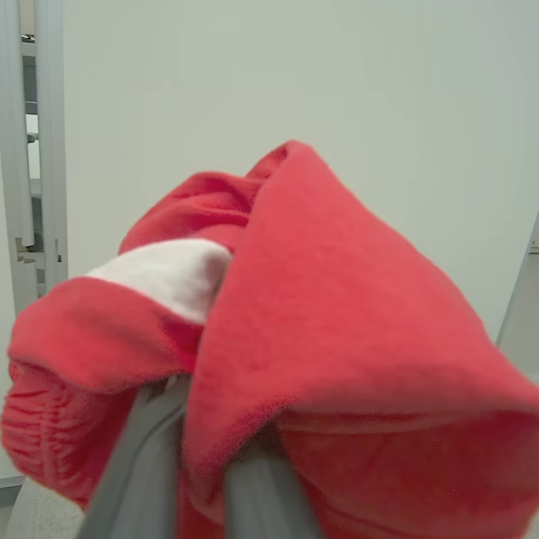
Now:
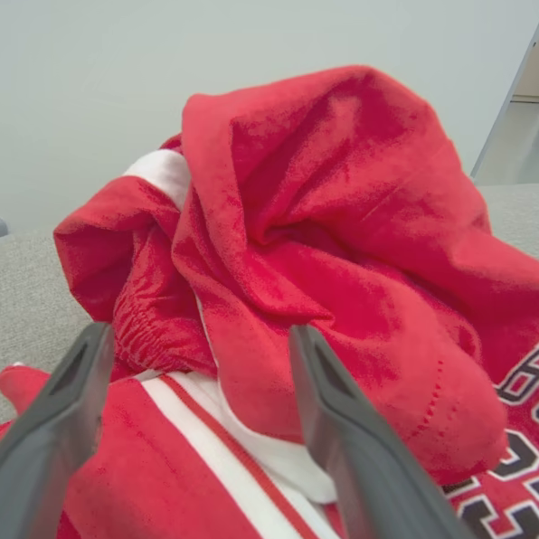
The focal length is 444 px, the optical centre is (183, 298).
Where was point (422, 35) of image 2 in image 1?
[426, 245]
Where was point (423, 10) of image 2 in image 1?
[423, 227]
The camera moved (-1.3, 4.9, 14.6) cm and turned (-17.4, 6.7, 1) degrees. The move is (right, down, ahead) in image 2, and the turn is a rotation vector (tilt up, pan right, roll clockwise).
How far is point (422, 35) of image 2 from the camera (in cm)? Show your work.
In image 1: (426, 245)
Lens distortion: too large to triangulate
Estimated depth ≈ 70.3 cm
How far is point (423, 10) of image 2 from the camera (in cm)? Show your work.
In image 1: (423, 227)
Lens distortion: too large to triangulate
Estimated depth ≈ 67.7 cm
